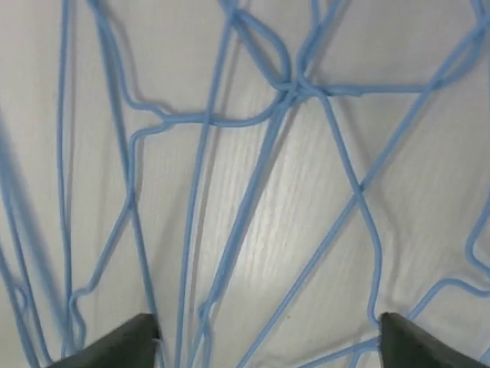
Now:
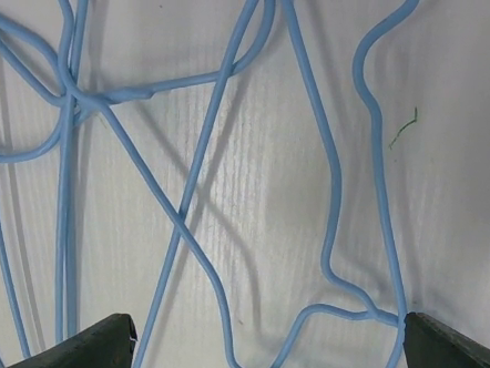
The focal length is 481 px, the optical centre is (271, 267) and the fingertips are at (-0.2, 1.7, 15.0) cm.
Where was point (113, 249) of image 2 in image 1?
[288, 211]
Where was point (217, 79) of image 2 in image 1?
[422, 91]
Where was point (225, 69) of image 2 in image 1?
[431, 84]
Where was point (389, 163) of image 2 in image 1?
out of view
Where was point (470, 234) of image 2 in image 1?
out of view
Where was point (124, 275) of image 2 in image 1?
[291, 233]
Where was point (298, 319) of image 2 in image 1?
[433, 289]
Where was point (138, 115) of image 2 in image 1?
[340, 109]
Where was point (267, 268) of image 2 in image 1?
[411, 246]
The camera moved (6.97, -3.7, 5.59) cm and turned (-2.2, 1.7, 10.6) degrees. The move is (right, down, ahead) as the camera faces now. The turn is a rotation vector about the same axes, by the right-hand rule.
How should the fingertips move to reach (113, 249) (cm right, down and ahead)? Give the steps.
Same point in image 1: (288, 211)
Lens distortion: small
Corrected for the turn = (288, 211) rotated by (2.2, -1.7, -10.6) degrees = (262, 191)
Parallax in x = 262 - 113 = 149 px
Pixels from centre = 262 - 271 = -9 px
Depth = (focal length × move right - pixels from centre × move ahead) / parallax = (481 × 6.97 - (-9) × 5.59) / 149 = (3352.57 - (-50.31)) / 149 = 3402.88 / 149 = 22.8 cm
Right of the camera = (x - centre x) × depth / focal length = (113 - 271) × 22.8 / 481 = -7.5 cm
Down from the camera = (y - centre y) × depth / focal length = (249 - 267) × 22.8 / 481 = -0.9 cm
From the fingertips = (right, down, depth) - fingertips = (-7.5, -0.9, 22.8) - (-0.2, 1.7, 15.0) = (-7.3, -2.6, 7.8) cm
Between the fingers? no
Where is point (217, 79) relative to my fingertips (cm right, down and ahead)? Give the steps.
Same point in image 1: (422, 91)
Lens distortion: small
Corrected for the turn = (422, 91) rotated by (2.2, -1.7, -10.6) degrees = (372, 47)
Parallax in x = 372 - 217 = 155 px
Pixels from centre = 372 - 271 = 101 px
Depth = (focal length × move right - pixels from centre × move ahead) / parallax = (481 × 6.97 - 101 × 5.59) / 155 = (3352.57 - 564.59) / 155 = 2787.98 / 155 = 18.0 cm
Right of the camera = (x - centre x) × depth / focal length = (217 - 271) × 18.0 / 481 = -2.0 cm
Down from the camera = (y - centre y) × depth / focal length = (79 - 267) × 18.0 / 481 = -7.0 cm
From the fingertips = (right, down, depth) - fingertips = (-2.0, -7.0, 18.0) - (-0.2, 1.7, 15.0) = (-1.8, -8.7, 3.0) cm
Between the fingers? no
